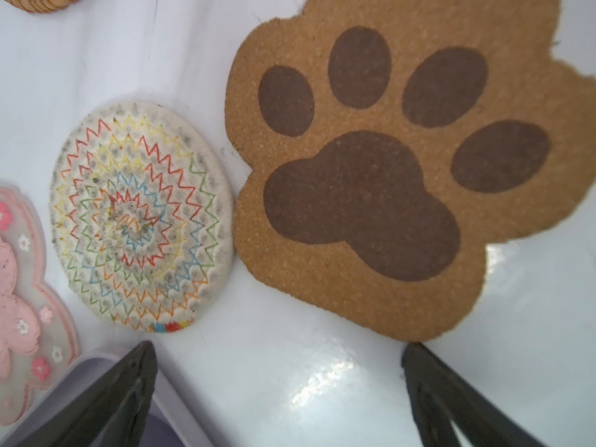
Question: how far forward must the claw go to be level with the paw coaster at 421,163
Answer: 20 mm

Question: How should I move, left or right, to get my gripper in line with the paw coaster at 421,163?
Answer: Right

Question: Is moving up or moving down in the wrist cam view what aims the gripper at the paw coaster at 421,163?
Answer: Up

